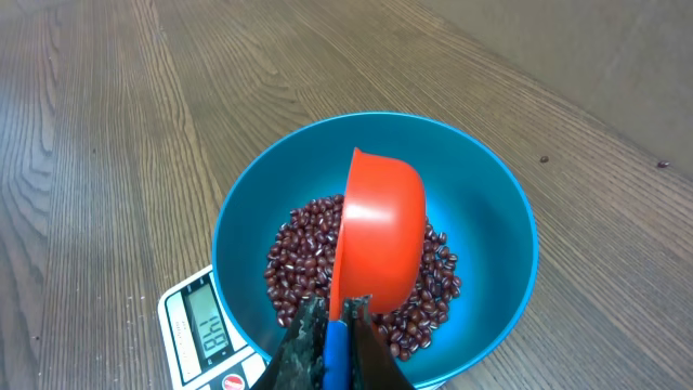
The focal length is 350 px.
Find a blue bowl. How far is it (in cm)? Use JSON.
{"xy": [478, 205], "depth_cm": 21.9}
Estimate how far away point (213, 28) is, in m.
0.56
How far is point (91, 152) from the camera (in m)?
0.40
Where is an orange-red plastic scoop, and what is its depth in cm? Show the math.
Location: (383, 212)
Endpoints: (339, 233), (422, 246)
Size in the image = √((422 − 339)² + (246 − 233)²) = 84 px
Actual size ≈ 2.9 cm
Distance from the camera = focal length × actual size ÷ size in the image = 350 × 2.9 ÷ 84 = 12.1 cm
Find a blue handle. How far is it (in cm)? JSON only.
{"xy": [336, 352], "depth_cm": 7.0}
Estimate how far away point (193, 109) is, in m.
0.43
